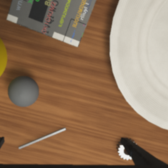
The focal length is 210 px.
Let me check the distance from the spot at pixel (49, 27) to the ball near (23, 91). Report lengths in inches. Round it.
3 in.
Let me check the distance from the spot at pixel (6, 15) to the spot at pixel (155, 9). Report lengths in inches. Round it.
7 in.
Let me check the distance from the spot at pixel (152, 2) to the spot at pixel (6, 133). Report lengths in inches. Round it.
10 in.
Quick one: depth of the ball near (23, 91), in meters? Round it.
0.24 m.
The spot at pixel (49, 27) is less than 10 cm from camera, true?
Nope.
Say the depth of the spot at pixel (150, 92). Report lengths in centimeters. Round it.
29 cm.
